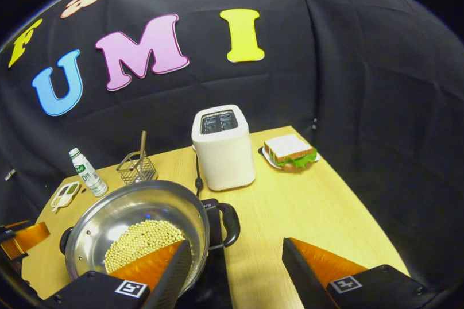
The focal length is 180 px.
width (the white toaster near <221, 142>) - 12cm
less depth (the small white bottle near <93, 182> vs the white toaster near <221, 142>) - the white toaster
